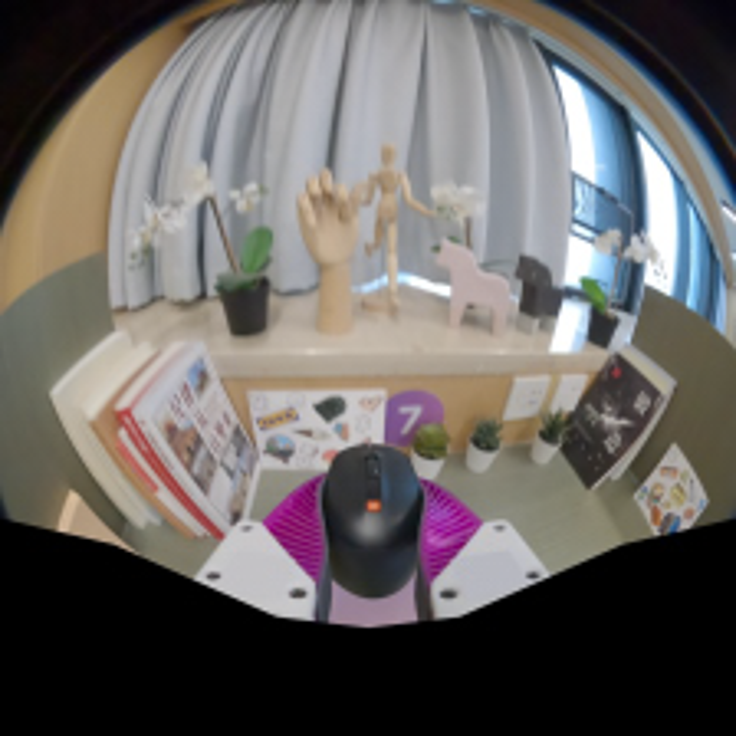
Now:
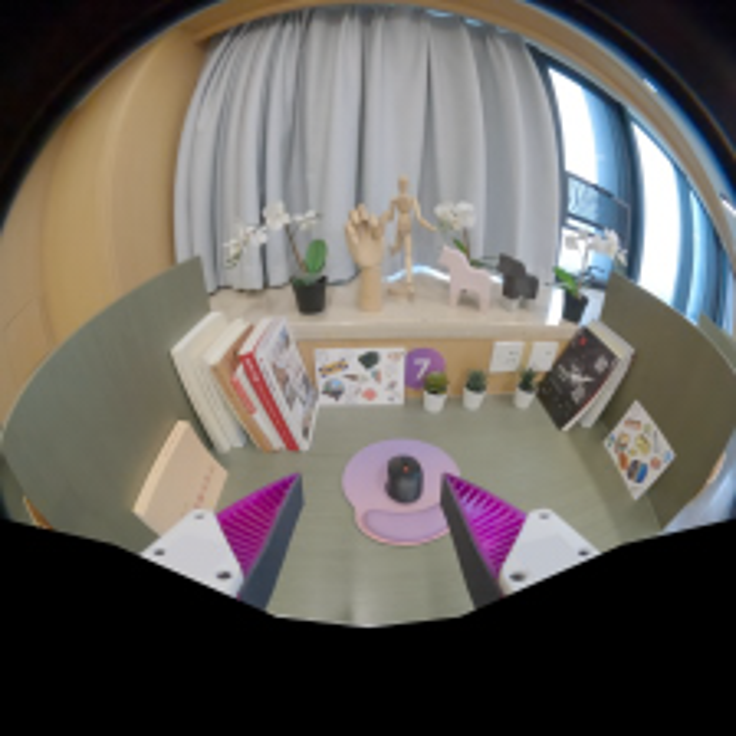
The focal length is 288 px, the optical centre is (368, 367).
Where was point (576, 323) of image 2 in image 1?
[606, 349]
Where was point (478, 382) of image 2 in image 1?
[490, 438]
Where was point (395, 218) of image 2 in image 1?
[375, 200]
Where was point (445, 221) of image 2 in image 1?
[445, 206]
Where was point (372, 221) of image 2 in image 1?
[340, 194]
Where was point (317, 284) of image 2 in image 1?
[252, 289]
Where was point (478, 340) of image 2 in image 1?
[491, 376]
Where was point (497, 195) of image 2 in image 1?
[502, 189]
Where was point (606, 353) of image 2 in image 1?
[647, 388]
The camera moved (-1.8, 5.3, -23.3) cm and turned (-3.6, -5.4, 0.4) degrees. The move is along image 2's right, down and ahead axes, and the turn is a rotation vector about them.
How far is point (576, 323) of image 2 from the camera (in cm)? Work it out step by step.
In image 1: (606, 349)
Lens distortion: too large to triangulate
Depth by eye ≈ 65.9 cm
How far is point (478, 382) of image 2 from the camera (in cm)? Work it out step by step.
In image 1: (490, 438)
Lens distortion: too large to triangulate
Depth by eye ≈ 66.5 cm
